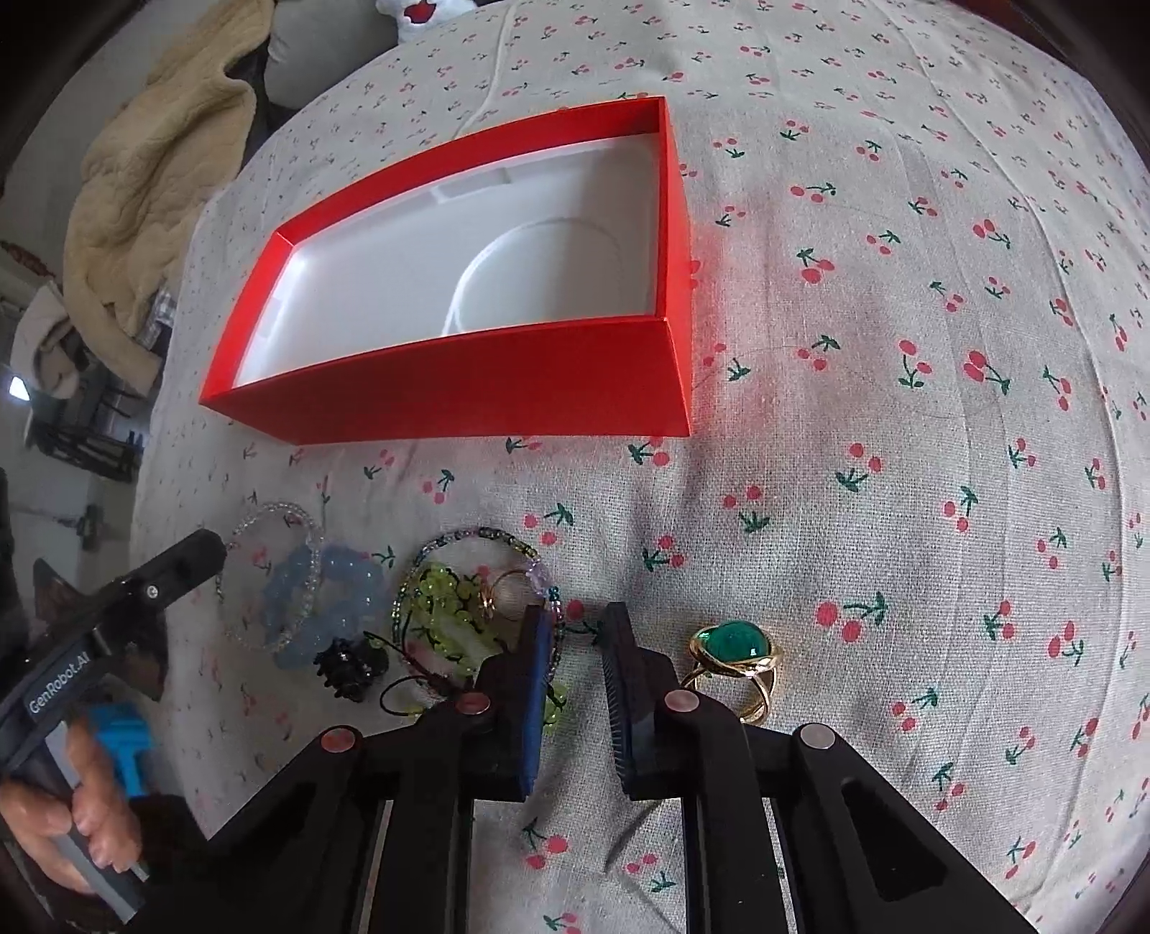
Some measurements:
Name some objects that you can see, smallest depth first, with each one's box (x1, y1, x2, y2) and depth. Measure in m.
red box: [200, 97, 692, 444]; 0.090 m
gold green stone ring: [682, 620, 780, 725]; 0.094 m
multicolored beaded bracelet: [391, 526, 565, 685]; 0.138 m
clear beaded bracelet: [215, 501, 323, 652]; 0.160 m

